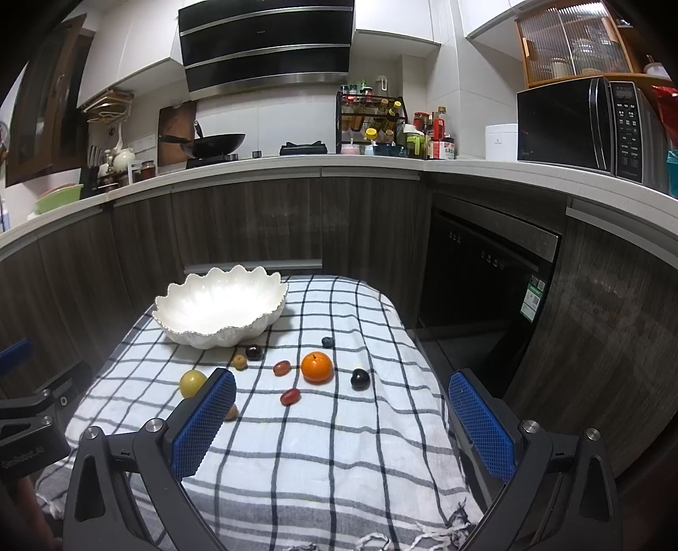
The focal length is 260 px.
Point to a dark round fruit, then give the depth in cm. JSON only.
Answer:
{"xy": [254, 352], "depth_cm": 40.4}

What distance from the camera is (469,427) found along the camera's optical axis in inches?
3.35

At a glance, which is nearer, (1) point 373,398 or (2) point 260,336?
(1) point 373,398

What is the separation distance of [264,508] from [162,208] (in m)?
1.058

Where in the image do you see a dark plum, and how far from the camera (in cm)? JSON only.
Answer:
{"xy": [360, 378], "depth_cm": 34.7}

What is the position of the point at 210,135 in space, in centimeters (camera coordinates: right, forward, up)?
(-75.7, 116.3, 89.8)

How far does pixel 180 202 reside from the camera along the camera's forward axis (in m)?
0.826

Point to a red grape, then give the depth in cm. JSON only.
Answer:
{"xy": [290, 396], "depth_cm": 32.6}

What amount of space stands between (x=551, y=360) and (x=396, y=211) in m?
0.730

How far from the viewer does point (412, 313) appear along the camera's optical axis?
1.120 m

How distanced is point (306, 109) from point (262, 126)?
25.6 centimetres

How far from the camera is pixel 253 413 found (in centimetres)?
30.7

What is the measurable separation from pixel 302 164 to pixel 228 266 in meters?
0.481

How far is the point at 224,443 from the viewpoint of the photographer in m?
0.256

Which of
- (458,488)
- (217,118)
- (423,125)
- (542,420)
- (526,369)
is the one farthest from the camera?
(217,118)

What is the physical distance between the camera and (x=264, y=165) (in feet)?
2.591

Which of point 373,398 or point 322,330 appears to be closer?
point 373,398

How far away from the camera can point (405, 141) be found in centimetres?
103.5

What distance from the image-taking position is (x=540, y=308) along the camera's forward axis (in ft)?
1.258

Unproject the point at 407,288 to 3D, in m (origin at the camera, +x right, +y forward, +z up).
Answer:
(0.267, 1.063, 0.014)

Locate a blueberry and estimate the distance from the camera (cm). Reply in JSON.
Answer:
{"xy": [327, 341], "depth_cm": 43.7}
